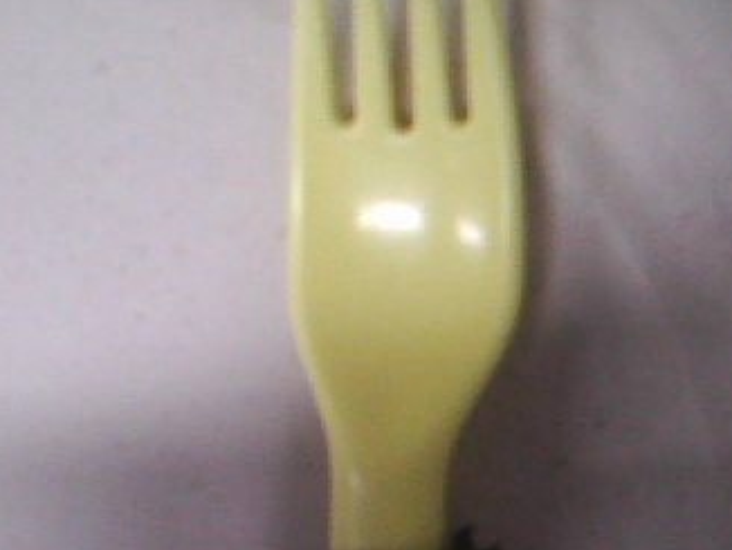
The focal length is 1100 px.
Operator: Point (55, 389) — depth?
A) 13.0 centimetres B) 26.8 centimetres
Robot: A) 13.0 centimetres
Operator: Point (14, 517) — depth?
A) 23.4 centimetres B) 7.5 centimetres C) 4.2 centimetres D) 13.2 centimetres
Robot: D) 13.2 centimetres
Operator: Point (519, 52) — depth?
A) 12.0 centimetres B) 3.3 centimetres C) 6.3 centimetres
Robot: A) 12.0 centimetres
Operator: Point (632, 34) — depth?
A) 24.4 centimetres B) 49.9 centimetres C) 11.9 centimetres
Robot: C) 11.9 centimetres
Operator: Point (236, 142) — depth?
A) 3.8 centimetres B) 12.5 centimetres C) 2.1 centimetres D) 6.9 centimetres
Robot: B) 12.5 centimetres
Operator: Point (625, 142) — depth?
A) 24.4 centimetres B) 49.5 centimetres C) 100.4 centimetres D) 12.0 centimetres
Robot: D) 12.0 centimetres
